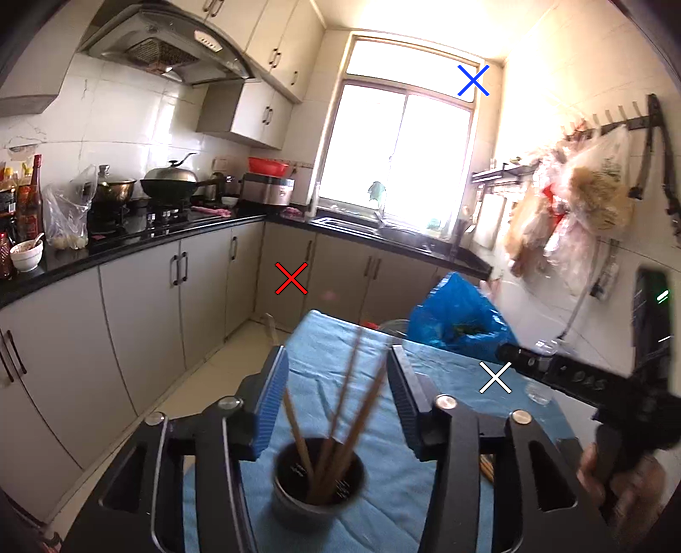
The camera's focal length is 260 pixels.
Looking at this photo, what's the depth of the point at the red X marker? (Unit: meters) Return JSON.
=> {"value_m": 1.66}
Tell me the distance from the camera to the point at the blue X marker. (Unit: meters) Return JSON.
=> {"value_m": 1.51}
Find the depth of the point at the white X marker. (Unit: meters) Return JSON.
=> {"value_m": 0.54}
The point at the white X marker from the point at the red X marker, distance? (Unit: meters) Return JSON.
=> {"value_m": 1.35}
